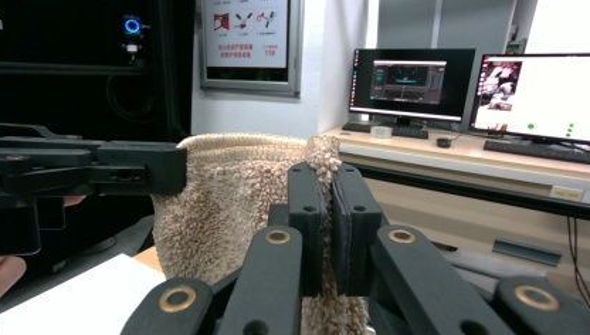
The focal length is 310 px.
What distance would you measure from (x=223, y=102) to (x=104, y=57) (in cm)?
58.7

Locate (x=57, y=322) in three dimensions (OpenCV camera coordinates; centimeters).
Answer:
(-40.1, 26.2, 51.4)

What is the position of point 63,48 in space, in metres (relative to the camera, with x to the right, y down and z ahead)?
(-0.933, -0.477, 1.223)

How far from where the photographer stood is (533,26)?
3163mm

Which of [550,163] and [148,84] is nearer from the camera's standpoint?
[550,163]

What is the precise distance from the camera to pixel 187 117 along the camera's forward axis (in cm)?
164.5

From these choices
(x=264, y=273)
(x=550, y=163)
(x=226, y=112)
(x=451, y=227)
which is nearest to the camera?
(x=264, y=273)

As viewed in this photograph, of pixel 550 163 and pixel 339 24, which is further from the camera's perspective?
pixel 339 24

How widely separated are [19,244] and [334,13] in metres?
1.514

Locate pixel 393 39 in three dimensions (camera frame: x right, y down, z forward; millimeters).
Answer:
(575, -751, 1797)

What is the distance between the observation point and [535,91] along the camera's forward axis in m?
1.331

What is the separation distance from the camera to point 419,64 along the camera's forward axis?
158.3 cm

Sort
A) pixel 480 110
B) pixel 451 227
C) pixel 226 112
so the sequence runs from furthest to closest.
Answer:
pixel 226 112
pixel 480 110
pixel 451 227

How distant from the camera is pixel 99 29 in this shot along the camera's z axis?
51.94 inches

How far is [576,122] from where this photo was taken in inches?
50.28

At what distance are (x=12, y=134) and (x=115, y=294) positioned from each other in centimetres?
53.0

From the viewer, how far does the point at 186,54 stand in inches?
61.04

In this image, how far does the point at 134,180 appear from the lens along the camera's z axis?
0.493 ft

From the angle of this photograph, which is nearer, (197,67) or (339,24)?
(339,24)

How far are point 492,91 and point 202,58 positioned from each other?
1.471 m

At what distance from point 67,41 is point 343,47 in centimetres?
123.7

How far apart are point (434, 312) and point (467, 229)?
57.88 inches

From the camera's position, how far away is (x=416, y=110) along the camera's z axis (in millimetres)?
1648
